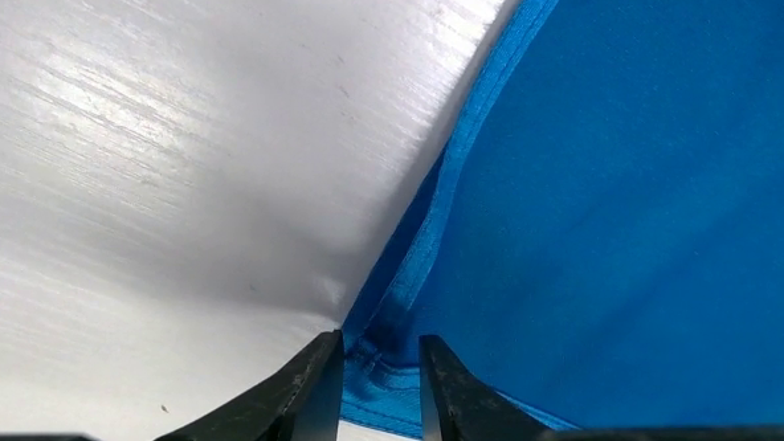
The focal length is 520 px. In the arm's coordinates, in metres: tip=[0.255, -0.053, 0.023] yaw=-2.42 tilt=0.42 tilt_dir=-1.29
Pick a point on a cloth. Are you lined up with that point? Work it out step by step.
Cloth: pixel (605, 243)
Spot straight below the gripper: (372, 317)
Gap right in the image ≈ 0.075 m
Gap up in the image ≈ 0.019 m
Image right, in the arm's axes = (cos(yaw), sin(yaw)) = (cos(-2.42), sin(-2.42)) = (-0.751, -0.661)
Image up, in the arm's axes = (-sin(yaw), cos(yaw)) = (0.661, -0.751)
Move = gap right × image right + gap up × image up = 0.075 × (-0.751, -0.661) + 0.019 × (0.661, -0.751) = (-0.044, -0.064) m
New position = tip + move = (0.255, -0.053) + (-0.044, -0.064) = (0.211, -0.117) m
Distance to move = √((-0.044)² + (-0.064)²) = 0.078 m
Lined up (within 0.02 m)? 0.078 ≥ 0.02, so no
